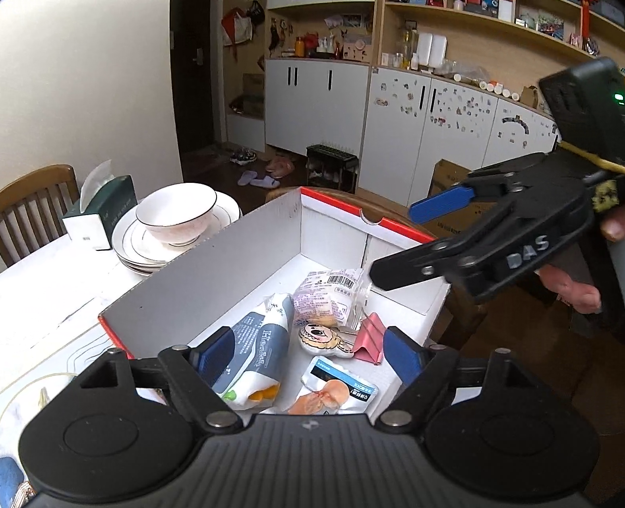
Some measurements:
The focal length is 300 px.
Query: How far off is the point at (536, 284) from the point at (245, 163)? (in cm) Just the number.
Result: 252.4
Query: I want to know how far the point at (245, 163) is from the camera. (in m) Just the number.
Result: 2.609
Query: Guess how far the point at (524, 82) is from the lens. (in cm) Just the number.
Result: 123.4
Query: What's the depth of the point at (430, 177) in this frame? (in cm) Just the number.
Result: 173.0
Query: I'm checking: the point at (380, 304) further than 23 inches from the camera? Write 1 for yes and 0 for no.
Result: 0
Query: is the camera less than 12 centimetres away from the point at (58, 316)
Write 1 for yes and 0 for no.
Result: 0
